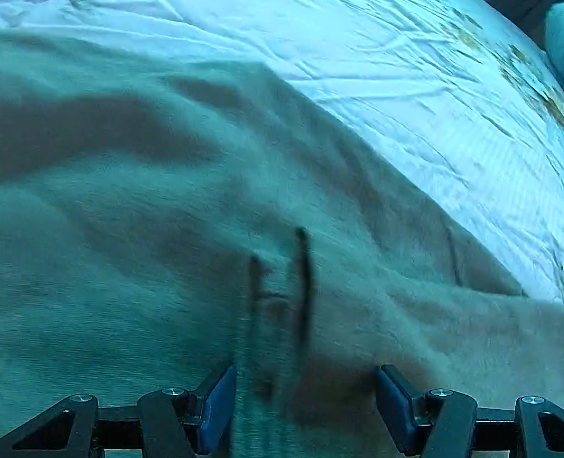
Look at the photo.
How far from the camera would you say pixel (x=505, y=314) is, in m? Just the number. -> 0.240
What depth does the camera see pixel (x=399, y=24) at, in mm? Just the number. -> 490
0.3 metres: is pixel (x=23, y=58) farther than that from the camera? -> no
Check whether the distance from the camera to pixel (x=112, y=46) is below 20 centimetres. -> no
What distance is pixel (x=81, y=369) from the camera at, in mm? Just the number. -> 127
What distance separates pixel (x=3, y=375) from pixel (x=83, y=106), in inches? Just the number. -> 4.9
